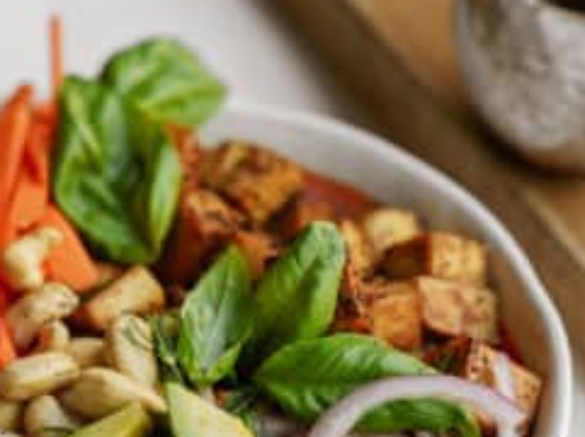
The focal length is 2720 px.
Compute the depth of the sliced red onion seen at <411, 389> in camera coordinates.
A) 25.5 inches
B) 13.3 inches
A
From the sliced red onion seen at <411, 389>, how far is the basil sprig seen at <348, 372>, in inches?
0.6 inches
The surface at <10, 1> further away than the basil sprig seen at <348, 372>?
A) Yes
B) No
A
Kindly provide the distance between the surface at <10, 1> and the surface at <139, 6>.
A) 0.5 inches
B) 1.6 inches
C) 0.7 inches
D) 1.1 inches
B
In this image, is the surface at <139, 6> over 20 inches away from the camera?
A) Yes
B) No
A
What is the distance between the camera and the surface at <91, 149>?
A) 14.0 inches
B) 6.9 inches
C) 28.2 inches
D) 57.0 inches
C
Need depth of the surface at <564, 176> from the camera.
A) 48.7 inches
B) 29.8 inches
C) 79.6 inches
B
